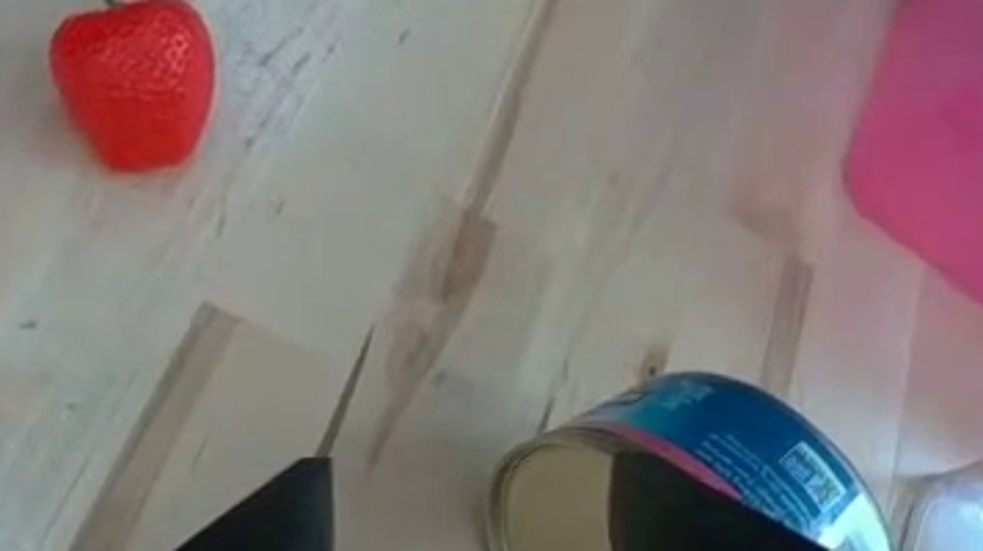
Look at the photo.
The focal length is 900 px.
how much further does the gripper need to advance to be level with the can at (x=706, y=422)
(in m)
Approximately 0.07 m
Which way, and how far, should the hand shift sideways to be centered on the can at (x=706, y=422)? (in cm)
5 cm right
